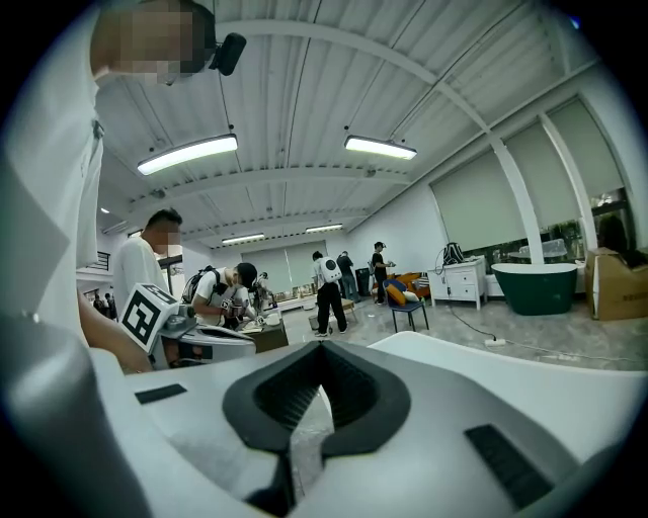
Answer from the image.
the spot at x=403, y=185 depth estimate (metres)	3.12
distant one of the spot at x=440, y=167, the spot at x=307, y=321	spot at x=307, y=321
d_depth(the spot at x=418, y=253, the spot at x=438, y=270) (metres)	0.93
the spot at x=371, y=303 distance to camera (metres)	4.04
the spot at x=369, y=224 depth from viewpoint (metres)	4.91
